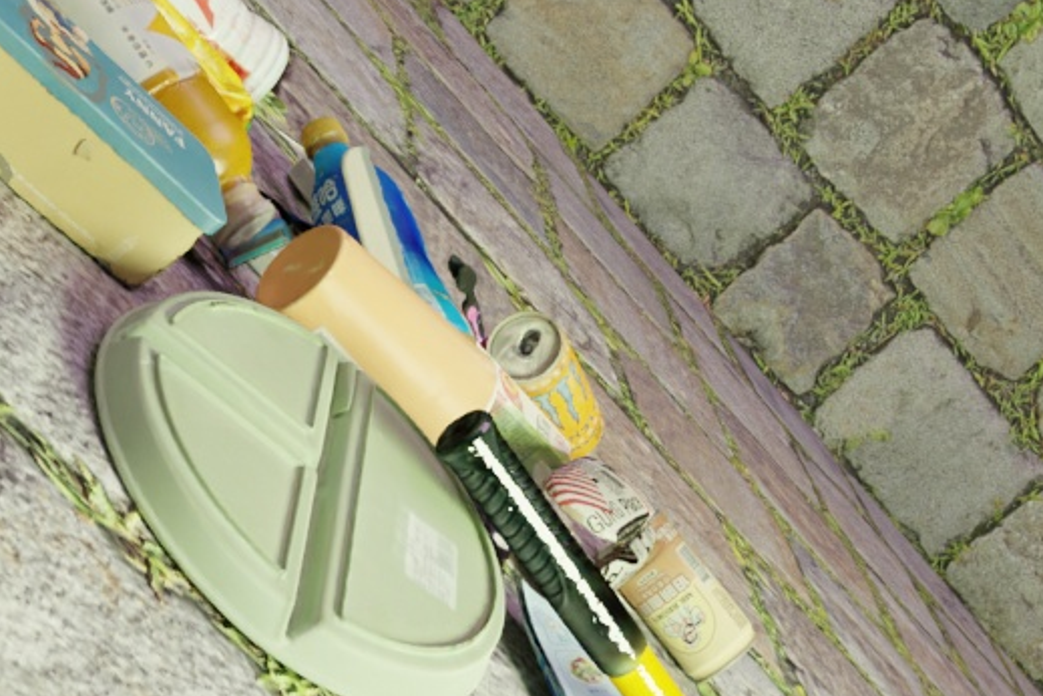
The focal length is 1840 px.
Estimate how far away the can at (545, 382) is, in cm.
132.2
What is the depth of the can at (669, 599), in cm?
129.5
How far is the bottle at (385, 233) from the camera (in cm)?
120.6
